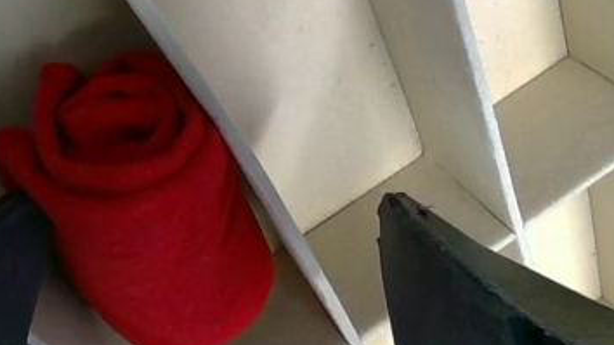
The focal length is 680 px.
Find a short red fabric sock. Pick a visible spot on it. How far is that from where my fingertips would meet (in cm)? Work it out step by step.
Where the fingertips would meet: pixel (211, 203), depth ≈ 14.9 cm
Short red fabric sock: pixel (124, 160), depth ≈ 13.4 cm
Forward = object depth − fingertip depth = 13.4 − 14.9 = -1.5 cm
Right of the fingertips ≈ -1.7 cm
Down from the fingertips ≈ -1.0 cm
Straight-line distance = √(forward² + right² + down²) = √((-1.5)² + (-1.7)² + (-1.0)²) = 2.5 cm
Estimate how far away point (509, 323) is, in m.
0.08
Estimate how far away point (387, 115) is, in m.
0.21
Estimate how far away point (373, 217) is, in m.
0.22
